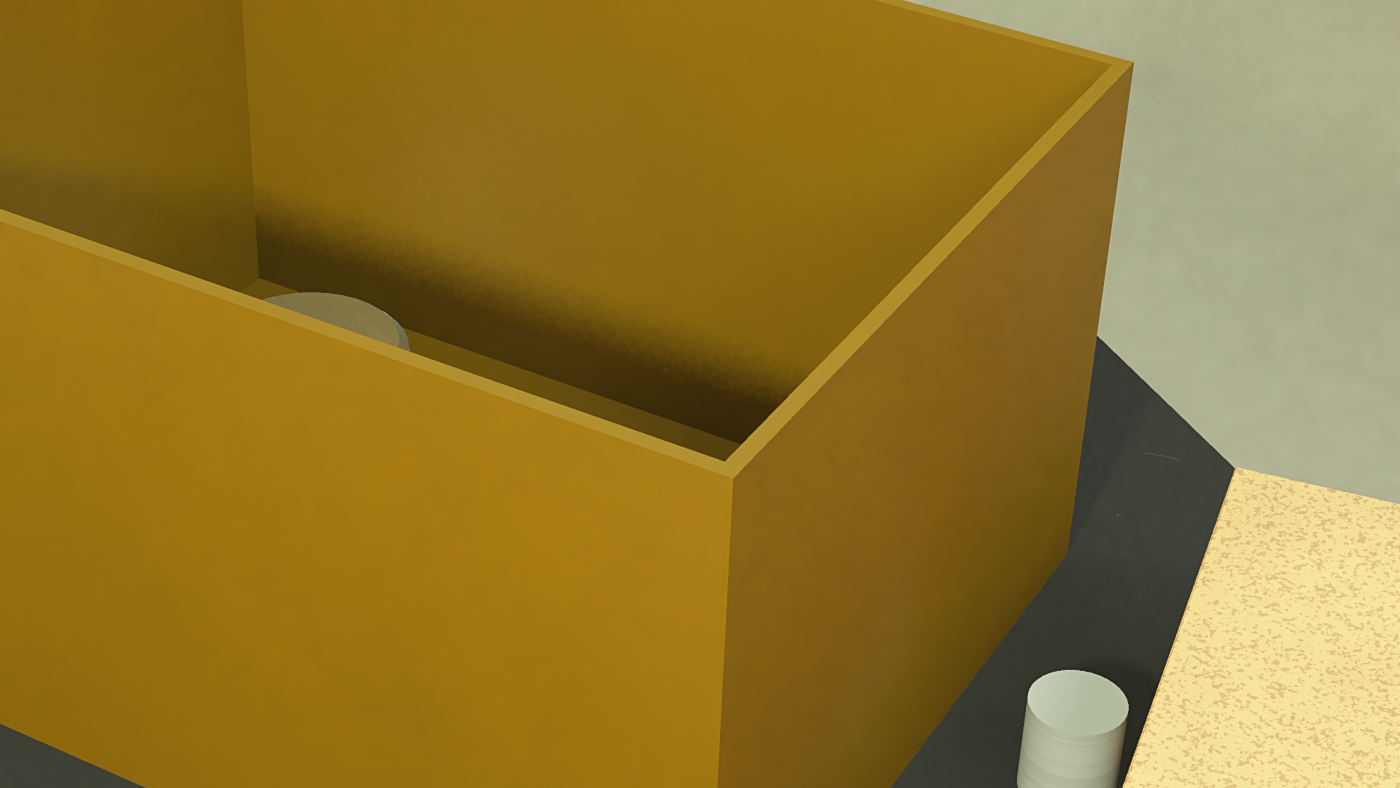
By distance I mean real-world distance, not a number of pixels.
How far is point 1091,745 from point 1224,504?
3.86 inches

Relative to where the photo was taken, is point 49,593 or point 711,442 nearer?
point 49,593

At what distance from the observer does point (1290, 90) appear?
3439 mm

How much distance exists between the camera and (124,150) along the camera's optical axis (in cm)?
114.9

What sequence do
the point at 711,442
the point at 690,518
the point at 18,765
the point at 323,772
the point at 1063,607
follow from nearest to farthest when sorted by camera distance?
the point at 690,518 → the point at 323,772 → the point at 18,765 → the point at 1063,607 → the point at 711,442

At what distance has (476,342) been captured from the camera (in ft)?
4.000

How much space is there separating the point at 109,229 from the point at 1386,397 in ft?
6.453

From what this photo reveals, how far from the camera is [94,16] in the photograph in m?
1.105

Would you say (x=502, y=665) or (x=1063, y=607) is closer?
(x=502, y=665)

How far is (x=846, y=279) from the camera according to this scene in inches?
43.39

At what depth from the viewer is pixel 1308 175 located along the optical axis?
3261 millimetres

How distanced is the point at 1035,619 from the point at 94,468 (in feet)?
1.230

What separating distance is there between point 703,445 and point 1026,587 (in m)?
0.162

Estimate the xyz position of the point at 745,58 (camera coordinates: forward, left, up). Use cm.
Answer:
(107.5, -1.7, 12.9)

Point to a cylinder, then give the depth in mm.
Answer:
(1072,732), 971 mm

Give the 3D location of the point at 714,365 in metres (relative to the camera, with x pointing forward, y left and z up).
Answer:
(1.158, -0.006, 0.012)

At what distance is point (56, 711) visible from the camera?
39.07 inches

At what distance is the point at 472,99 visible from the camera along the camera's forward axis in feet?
3.783
